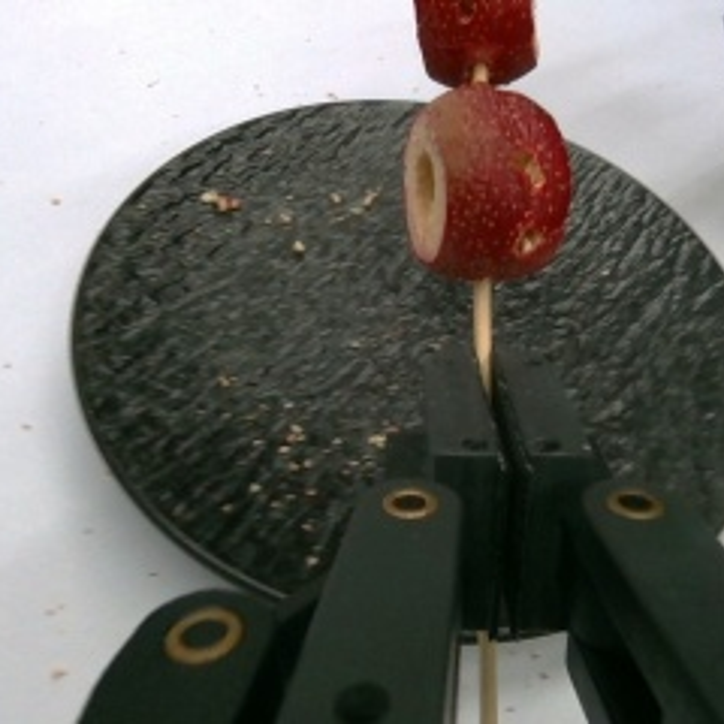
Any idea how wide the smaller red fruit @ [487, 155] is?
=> 2.3 centimeters
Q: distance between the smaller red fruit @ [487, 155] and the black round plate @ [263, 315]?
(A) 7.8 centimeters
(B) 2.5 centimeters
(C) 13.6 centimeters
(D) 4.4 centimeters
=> (C) 13.6 centimeters
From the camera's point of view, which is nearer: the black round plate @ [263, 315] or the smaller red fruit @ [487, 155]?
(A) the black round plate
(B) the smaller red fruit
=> (B) the smaller red fruit
